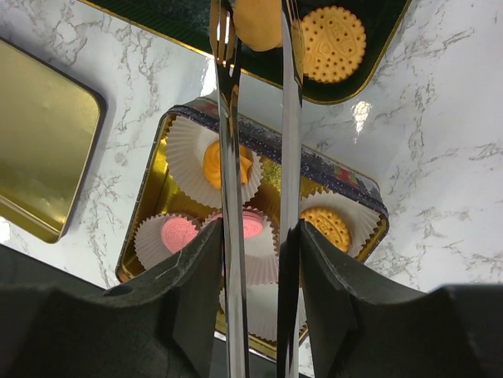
Q: For the orange round cookie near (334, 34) to be deleted by the crop, which half of the frame should be trimmed off, left or right?
A: Right
Q: With the camera's leftward direction counted as positive, is the sideways correction the gripper needs to line up with the orange round cookie negative or positive?
A: Negative
